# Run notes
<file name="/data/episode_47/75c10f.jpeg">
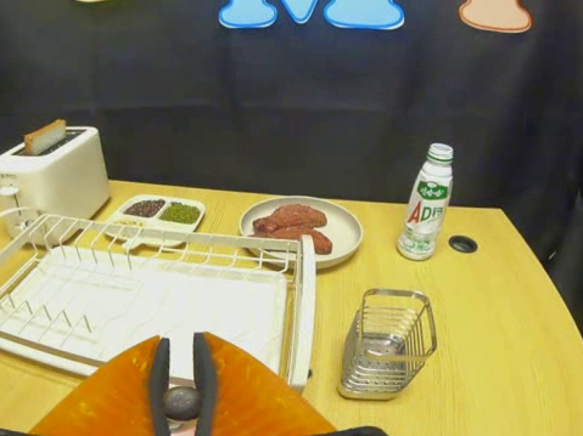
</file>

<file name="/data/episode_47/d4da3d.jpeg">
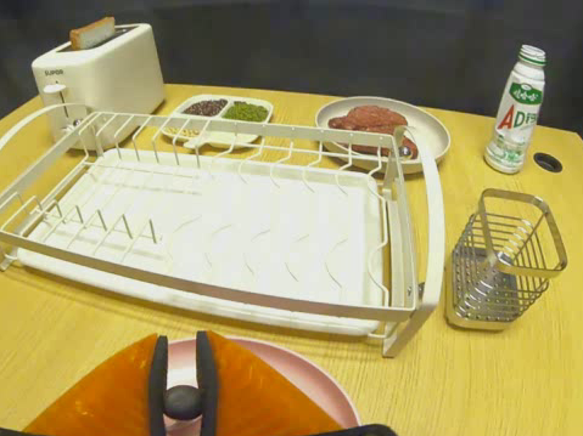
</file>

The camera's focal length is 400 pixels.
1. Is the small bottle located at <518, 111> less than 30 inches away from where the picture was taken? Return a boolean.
true
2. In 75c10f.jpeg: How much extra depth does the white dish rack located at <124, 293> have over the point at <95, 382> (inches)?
15.0 inches
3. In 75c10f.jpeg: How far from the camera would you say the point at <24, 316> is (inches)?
15.9 inches
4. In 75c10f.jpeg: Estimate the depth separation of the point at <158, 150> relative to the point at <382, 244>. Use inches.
5.8 inches
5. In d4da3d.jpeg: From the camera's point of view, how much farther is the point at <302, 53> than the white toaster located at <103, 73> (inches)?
9.3 inches
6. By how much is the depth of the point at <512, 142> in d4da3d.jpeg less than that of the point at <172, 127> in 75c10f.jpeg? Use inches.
11.7 inches
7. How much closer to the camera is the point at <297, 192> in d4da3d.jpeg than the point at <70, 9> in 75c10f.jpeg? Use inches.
7.2 inches
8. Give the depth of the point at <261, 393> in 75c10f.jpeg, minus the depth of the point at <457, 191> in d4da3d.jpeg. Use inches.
-14.9 inches
